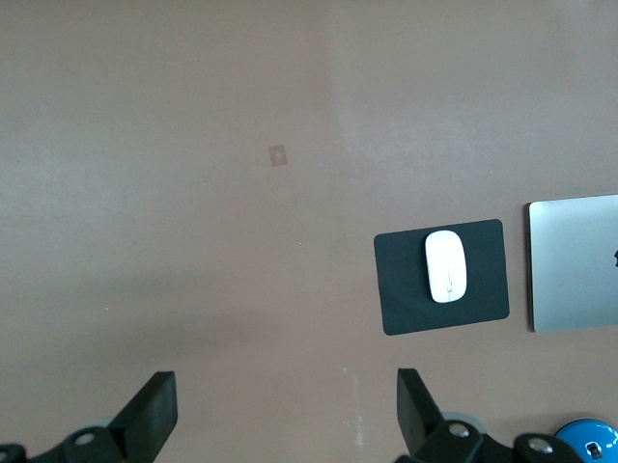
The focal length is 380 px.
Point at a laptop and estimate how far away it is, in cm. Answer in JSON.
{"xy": [574, 231], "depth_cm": 59.1}
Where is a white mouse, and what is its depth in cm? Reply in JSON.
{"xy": [445, 255], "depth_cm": 57.6}
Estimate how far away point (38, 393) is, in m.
0.575
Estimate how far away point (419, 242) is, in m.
0.584
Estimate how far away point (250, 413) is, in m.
0.596
